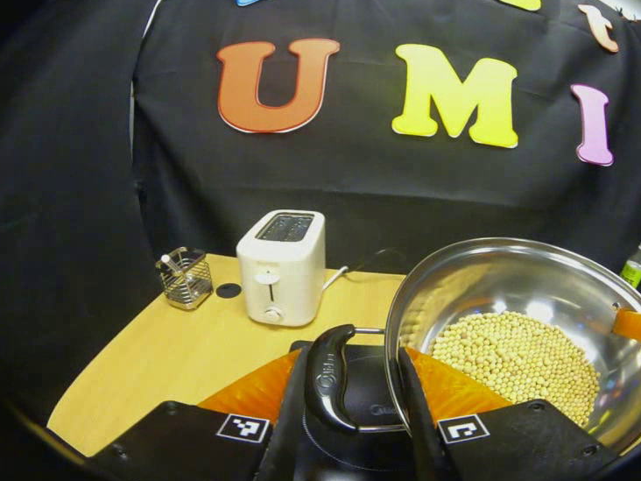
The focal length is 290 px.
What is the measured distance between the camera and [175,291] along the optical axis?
0.471 metres

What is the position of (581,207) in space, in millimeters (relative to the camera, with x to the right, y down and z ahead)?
(797, -110, 578)

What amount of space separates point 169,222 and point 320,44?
0.709m

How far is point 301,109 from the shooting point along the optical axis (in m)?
0.626

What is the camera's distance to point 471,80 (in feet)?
1.729

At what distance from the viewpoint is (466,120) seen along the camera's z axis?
1.894 feet

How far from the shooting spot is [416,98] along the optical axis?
1.905ft

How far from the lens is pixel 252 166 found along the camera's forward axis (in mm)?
689

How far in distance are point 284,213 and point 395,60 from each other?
1.693ft

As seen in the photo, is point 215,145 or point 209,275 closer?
point 209,275

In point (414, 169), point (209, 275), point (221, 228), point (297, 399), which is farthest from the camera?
point (221, 228)

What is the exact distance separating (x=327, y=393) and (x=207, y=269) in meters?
0.507

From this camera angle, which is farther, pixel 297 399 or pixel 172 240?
pixel 172 240

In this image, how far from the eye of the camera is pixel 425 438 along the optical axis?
0.058 m

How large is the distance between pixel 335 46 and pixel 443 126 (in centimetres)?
36.8

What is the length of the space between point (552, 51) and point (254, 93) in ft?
2.896

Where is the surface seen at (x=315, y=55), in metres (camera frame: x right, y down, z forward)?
(-0.033, -0.527, 0.564)

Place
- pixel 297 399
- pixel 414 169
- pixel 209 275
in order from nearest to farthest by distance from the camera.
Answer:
pixel 297 399 → pixel 209 275 → pixel 414 169

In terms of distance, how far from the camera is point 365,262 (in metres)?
0.765

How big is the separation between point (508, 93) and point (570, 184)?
0.359 metres

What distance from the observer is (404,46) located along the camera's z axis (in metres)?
0.527

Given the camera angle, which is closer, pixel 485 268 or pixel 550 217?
pixel 485 268

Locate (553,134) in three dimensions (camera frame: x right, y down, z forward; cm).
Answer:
(62.7, -33.1, 51.2)
